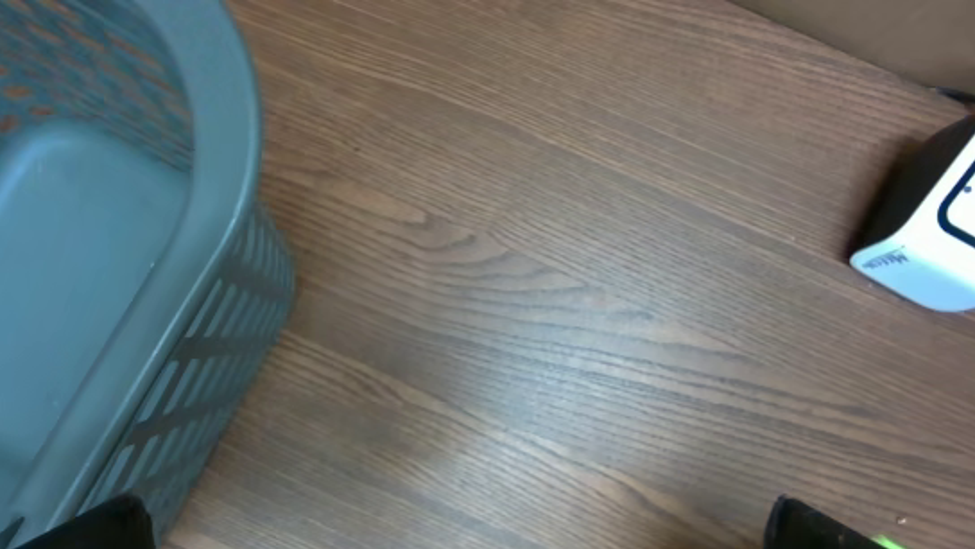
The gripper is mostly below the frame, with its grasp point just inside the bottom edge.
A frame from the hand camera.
[request] I need the approach-axis distance from the fingertips to the grey basket at pixel <83, 270>. (in cm) A rough figure will do.
[reply] Roughly 33 cm ahead of the tips.
